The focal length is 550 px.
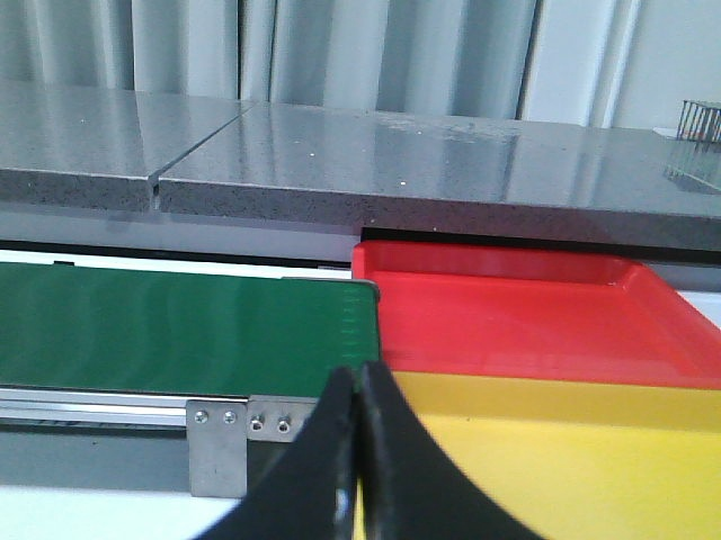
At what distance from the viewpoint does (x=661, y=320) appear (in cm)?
54.7

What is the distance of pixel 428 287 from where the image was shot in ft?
1.968

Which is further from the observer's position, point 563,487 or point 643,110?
point 643,110

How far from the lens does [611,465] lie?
370 millimetres

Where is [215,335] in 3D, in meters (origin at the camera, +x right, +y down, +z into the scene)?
(-0.092, 0.051, 0.360)

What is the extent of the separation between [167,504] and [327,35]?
1.053 metres

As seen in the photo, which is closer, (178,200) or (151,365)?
(151,365)

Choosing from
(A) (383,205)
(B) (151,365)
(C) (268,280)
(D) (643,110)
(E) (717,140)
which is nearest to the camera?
(B) (151,365)

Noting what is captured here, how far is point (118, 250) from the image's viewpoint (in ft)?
2.068

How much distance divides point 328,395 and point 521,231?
1.766 ft

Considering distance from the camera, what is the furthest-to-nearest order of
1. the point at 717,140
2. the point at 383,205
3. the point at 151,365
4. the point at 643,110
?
the point at 643,110 → the point at 717,140 → the point at 383,205 → the point at 151,365

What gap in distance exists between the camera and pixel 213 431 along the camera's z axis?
309 mm

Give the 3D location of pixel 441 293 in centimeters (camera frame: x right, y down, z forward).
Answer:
(8.9, 3.8, 58.7)

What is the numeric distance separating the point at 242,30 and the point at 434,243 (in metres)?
0.771

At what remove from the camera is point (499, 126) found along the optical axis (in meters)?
1.064

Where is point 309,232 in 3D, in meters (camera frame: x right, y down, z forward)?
(-0.053, -0.027, 0.617)

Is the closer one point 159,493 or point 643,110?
point 159,493

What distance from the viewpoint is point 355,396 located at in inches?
3.83

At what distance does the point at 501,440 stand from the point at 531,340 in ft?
0.488

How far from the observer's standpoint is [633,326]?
55.0 centimetres

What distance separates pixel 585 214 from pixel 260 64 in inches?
31.84

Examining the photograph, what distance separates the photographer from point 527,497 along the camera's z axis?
341 mm

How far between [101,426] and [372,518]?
318 mm
